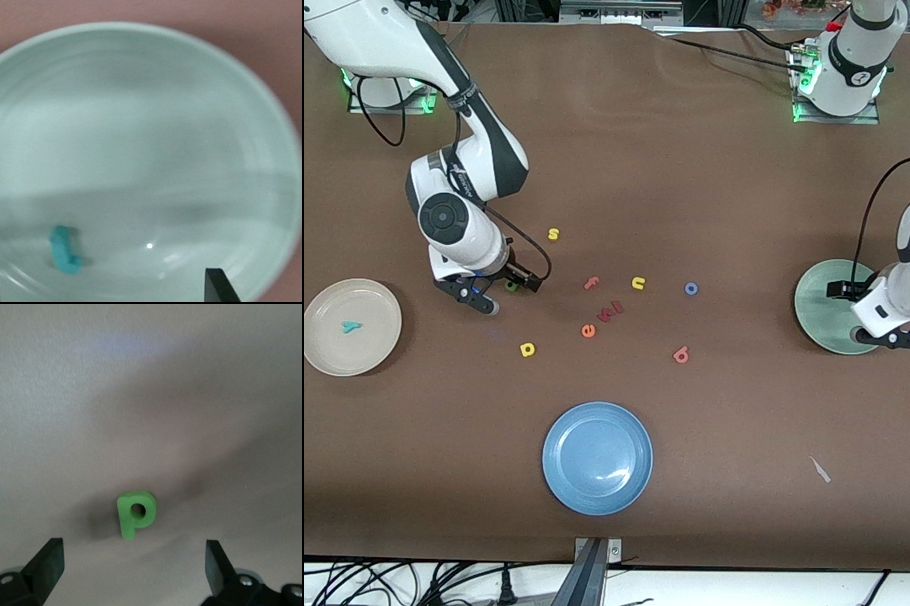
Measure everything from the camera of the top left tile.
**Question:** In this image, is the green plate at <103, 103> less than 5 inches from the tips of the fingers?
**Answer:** yes

